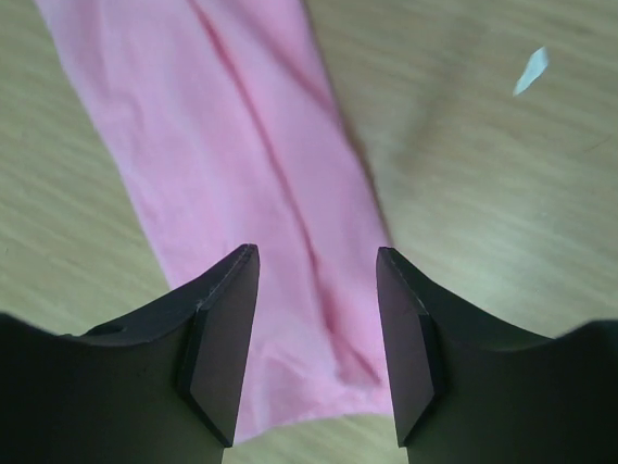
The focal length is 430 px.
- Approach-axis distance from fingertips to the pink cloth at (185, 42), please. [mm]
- 213 millimetres along the approach axis.
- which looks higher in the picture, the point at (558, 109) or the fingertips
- The point at (558, 109) is higher in the picture.
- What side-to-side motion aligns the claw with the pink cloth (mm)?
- Approximately 102 millimetres left.
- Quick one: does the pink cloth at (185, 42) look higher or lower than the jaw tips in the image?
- The pink cloth at (185, 42) is higher in the image.
